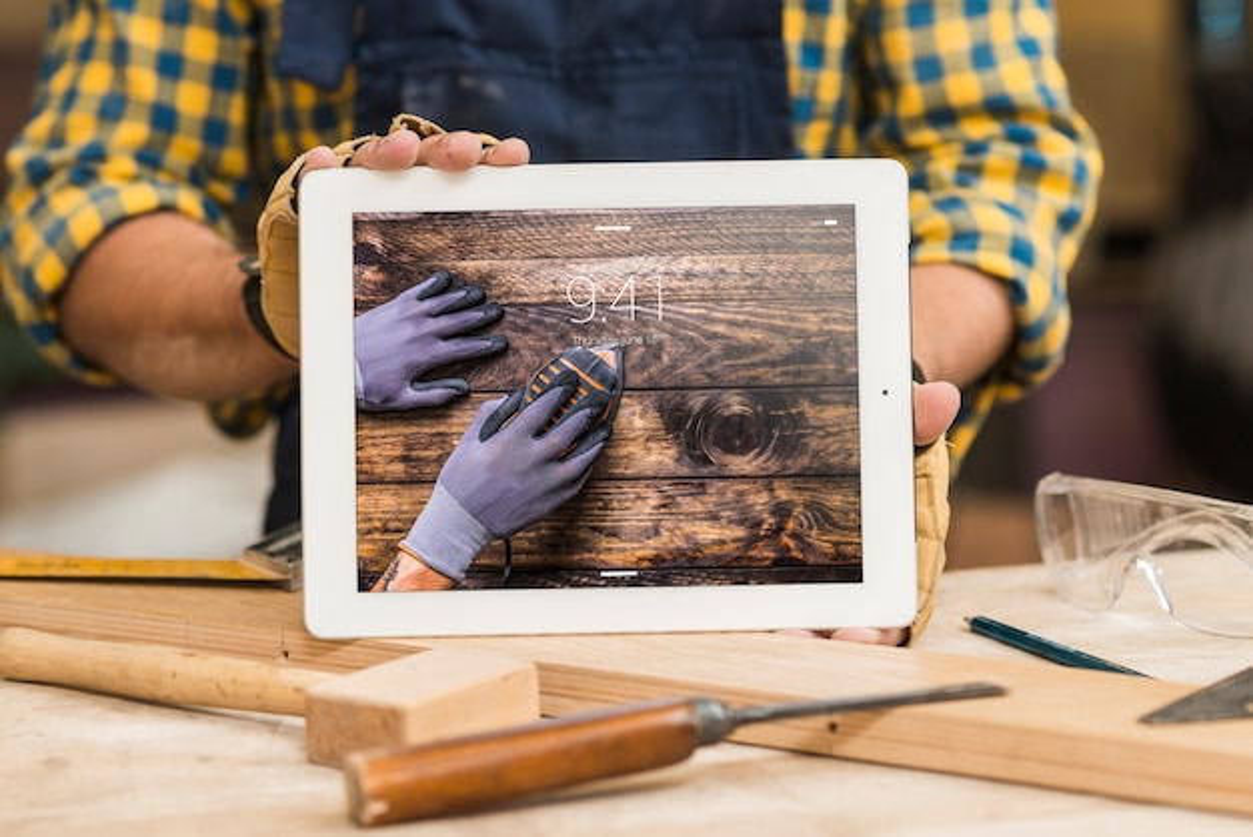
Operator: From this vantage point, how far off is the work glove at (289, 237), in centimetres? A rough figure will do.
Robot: I'd estimate 101 cm.
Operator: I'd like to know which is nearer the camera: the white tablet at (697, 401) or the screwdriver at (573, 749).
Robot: Going with the screwdriver.
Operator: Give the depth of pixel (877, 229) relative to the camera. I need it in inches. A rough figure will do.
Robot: 38 in or so.
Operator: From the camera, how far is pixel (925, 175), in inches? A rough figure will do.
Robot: Somewhere near 52 in.
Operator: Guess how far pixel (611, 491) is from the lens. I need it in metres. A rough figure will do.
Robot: Pixel (611, 491) sits about 0.95 m away.
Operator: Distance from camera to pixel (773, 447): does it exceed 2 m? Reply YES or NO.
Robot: NO
